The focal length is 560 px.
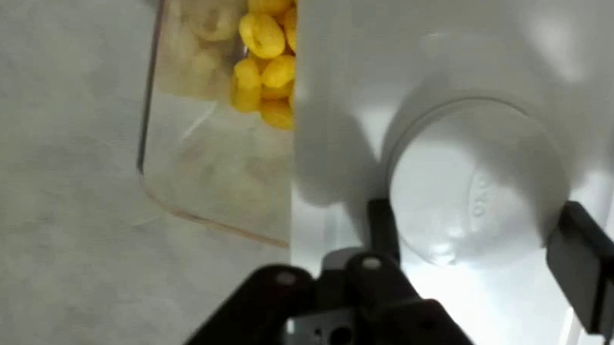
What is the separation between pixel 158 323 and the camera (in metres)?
0.518

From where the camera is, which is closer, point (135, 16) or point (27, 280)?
point (135, 16)

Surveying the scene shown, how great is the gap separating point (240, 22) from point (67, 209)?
0.218 m

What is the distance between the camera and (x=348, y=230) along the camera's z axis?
17.2 centimetres

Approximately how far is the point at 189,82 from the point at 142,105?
4.1 centimetres

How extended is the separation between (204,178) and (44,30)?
0.148 metres

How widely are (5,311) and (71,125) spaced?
0.694 ft

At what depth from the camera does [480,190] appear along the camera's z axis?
15.3 cm

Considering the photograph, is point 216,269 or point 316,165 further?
point 216,269

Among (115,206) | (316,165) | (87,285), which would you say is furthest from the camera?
(87,285)

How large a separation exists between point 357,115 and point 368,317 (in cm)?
7.1

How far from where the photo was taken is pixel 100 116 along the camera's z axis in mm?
436

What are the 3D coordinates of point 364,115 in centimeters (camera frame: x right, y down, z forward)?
(1.7, -1.6, 16.2)

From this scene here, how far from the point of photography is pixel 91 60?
0.418 meters

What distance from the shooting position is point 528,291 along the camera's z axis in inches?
6.99

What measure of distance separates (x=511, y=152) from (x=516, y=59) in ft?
0.093

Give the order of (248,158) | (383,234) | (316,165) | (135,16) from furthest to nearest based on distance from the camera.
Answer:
(248,158), (135,16), (316,165), (383,234)

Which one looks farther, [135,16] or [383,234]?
[135,16]

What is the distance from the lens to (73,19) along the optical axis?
40.7 centimetres

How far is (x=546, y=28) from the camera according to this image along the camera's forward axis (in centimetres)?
15.3

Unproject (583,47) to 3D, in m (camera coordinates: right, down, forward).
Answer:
(0.080, -0.036, 0.154)

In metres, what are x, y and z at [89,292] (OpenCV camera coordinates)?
(-0.186, 0.105, 0.516)

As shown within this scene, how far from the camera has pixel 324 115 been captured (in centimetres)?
16.1
